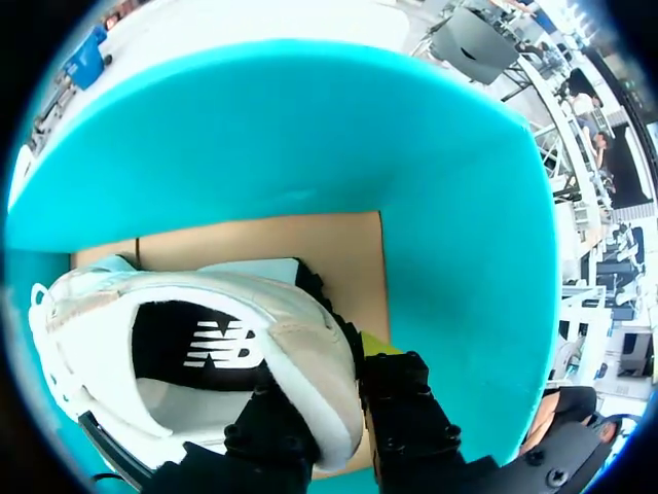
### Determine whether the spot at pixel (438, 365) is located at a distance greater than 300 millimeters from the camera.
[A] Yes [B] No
B

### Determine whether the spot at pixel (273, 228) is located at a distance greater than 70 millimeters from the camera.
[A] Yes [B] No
A

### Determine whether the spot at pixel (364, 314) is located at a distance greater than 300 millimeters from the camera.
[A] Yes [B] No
B

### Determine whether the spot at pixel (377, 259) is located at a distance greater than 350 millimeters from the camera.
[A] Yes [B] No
B

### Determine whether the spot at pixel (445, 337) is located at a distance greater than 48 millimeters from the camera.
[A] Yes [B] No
A

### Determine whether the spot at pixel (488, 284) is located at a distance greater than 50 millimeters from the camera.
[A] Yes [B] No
A

